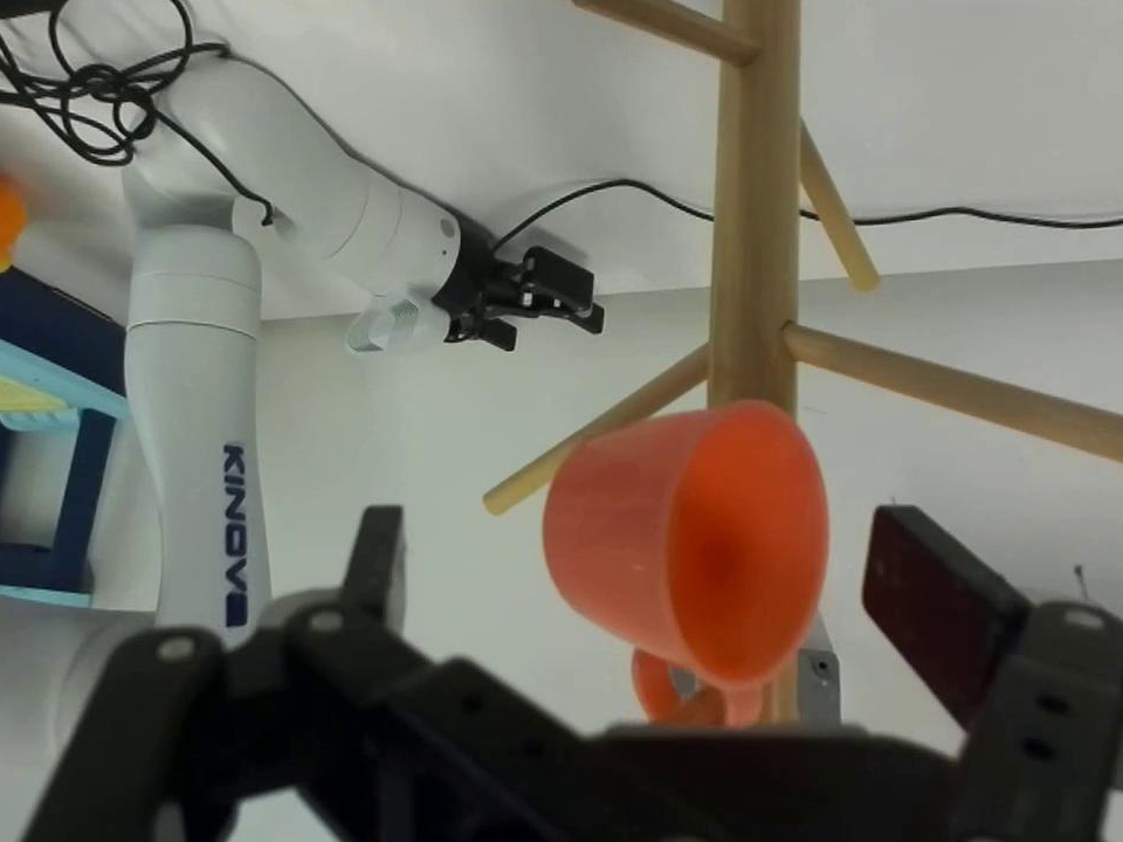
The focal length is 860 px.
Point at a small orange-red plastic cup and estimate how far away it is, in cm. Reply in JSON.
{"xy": [673, 524], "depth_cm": 17.0}
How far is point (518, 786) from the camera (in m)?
0.08
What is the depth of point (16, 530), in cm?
94.8
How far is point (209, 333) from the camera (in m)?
0.47
